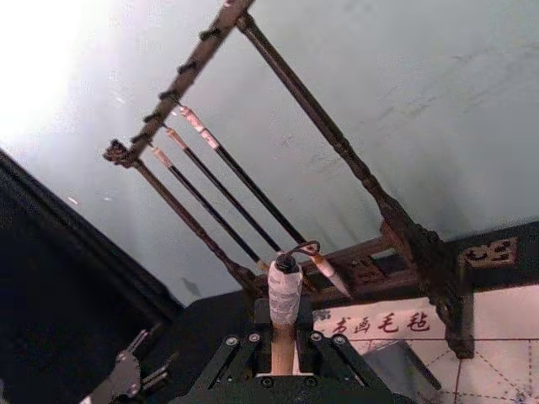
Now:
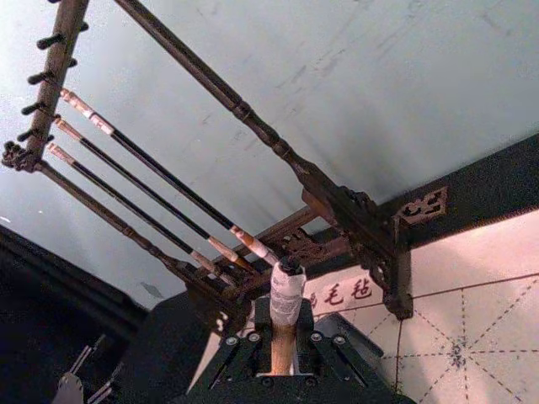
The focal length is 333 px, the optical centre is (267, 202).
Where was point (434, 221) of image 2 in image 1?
[501, 269]
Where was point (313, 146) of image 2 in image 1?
[385, 179]
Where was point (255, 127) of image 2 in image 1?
[351, 162]
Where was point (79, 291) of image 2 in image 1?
[125, 277]
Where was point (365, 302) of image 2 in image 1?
[422, 335]
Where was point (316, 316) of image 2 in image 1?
[368, 340]
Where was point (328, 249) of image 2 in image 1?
[392, 279]
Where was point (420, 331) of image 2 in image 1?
[482, 372]
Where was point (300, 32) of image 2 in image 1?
[395, 78]
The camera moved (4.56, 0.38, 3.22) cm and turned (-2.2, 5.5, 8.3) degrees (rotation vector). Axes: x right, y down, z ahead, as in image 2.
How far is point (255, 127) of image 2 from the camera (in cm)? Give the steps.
Match in image 1: (351, 162)
Lens distortion: small
Without the rotation = (351, 162) rotated by (2.2, -5.5, -8.3) degrees = (311, 141)
Disparity in x = 311 - 255 = 56 px
Pixels from centre = 311 - 267 = 44 px
Depth = (focal length · move right - pixels from centre · move ahead) / disparity = (333 · 4.56 - 44 · 3.22) / 56 = (1518.48 - 141.68) / 56 = 1376.8 / 56 = 24.6 cm
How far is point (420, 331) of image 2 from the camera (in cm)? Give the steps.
Match in image 1: (482, 372)
Lens distortion: small
Without the rotation = (482, 372) rotated by (2.2, -5.5, -8.3) degrees = (456, 319)
Disparity in x = 456 - 420 = 36 px
Pixels from centre = 456 - 267 = 189 px
Depth = (focal length · move right - pixels from centre · move ahead) / disparity = (333 · 4.56 - 189 · 3.22) / 36 = (1518.48 - 608.58) / 36 = 909.9 / 36 = 25.3 cm
